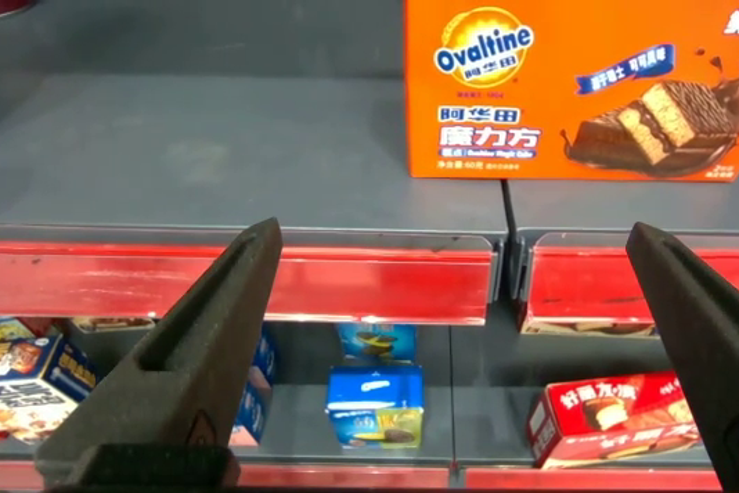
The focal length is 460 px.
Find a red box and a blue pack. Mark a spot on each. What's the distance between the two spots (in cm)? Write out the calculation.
Red box: pixel (608, 417), depth ≈ 47.5 cm
Blue pack: pixel (377, 393), depth ≈ 47.6 cm
Difference across the image ≈ 24.5 cm
Depth difference = 47.6 − 47.5 = 0.1 cm
Straight-line distance = √(difference across the image² + depth difference²) = √(24.5² + 0.1²) = 24.5 cm
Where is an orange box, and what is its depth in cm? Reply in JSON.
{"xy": [610, 89], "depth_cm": 20.2}
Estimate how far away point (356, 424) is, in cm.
49.4
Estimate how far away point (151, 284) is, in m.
0.23
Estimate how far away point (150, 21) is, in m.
0.35
